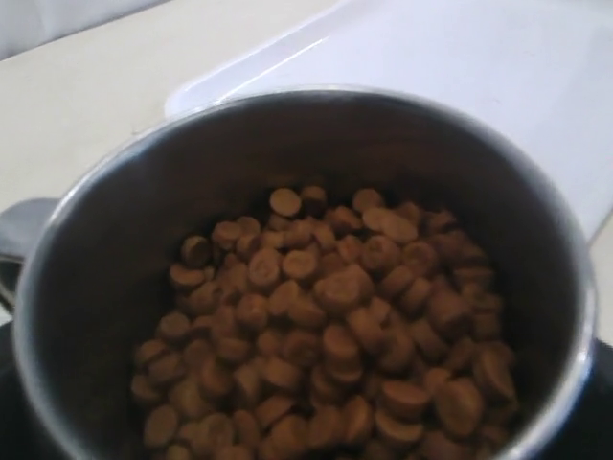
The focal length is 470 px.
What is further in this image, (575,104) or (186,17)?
(186,17)

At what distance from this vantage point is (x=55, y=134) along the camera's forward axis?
23.9cm

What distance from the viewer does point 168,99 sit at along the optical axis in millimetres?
241

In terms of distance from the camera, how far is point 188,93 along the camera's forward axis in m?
0.243

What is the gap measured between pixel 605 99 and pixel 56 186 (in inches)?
9.81

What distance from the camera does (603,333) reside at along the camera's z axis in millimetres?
134

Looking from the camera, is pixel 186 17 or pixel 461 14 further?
pixel 186 17

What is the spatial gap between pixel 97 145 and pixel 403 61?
16.6 cm

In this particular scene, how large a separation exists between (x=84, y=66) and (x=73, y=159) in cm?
10.3

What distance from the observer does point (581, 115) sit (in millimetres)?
210

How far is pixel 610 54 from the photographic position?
0.247m

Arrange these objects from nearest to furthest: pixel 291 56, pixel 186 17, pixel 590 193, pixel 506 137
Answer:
pixel 590 193 < pixel 506 137 < pixel 291 56 < pixel 186 17

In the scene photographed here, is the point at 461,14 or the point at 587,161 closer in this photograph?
the point at 587,161

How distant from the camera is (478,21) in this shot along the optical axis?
289mm

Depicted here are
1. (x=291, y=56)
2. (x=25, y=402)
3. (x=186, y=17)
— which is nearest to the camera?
(x=25, y=402)

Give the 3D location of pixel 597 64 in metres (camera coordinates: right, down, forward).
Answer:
(0.148, -0.073, 0.241)

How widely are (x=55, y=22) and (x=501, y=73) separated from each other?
290mm

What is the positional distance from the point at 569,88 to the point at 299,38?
0.149m

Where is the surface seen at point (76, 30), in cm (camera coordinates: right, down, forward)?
(-16.3, -12.7, 33.9)

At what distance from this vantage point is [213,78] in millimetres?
252

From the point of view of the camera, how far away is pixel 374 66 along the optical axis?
10.27 inches

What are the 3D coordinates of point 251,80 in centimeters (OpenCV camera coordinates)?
(-2.9, -7.0, 25.8)

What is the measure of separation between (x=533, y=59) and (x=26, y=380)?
262 mm
